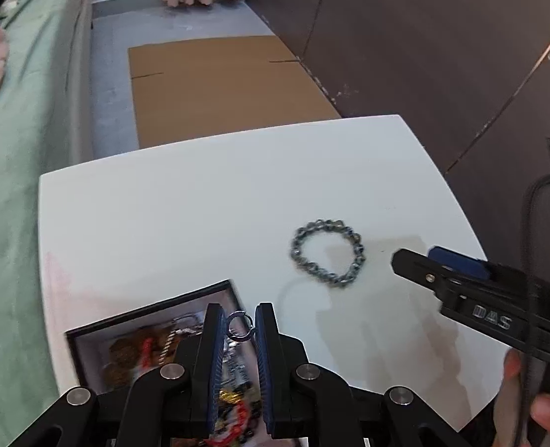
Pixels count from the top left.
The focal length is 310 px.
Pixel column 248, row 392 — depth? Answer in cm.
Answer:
18.1 cm
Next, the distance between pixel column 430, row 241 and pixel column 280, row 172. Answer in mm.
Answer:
174 mm
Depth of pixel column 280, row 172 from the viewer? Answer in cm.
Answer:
29.2 cm
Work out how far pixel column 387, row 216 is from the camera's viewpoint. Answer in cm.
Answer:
29.8 cm
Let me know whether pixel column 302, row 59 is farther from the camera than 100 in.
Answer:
nope
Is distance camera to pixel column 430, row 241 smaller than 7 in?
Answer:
nope
